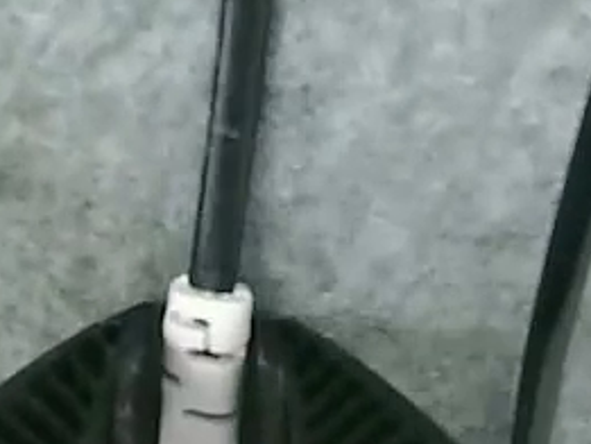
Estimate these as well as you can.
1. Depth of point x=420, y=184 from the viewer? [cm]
about 11.4 centimetres
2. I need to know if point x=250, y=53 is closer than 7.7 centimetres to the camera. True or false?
false
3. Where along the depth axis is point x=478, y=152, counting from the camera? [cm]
about 11.3 centimetres
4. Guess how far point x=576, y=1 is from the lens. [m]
about 0.104 metres
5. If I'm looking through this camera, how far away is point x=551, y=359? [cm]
about 12.6 centimetres
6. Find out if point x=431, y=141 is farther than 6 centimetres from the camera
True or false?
true
